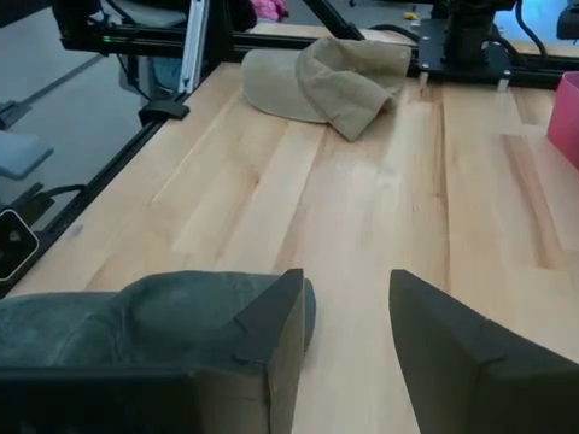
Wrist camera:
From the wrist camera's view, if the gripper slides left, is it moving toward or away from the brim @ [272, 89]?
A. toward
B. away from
A
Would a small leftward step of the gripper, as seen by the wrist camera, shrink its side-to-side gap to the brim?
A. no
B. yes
B
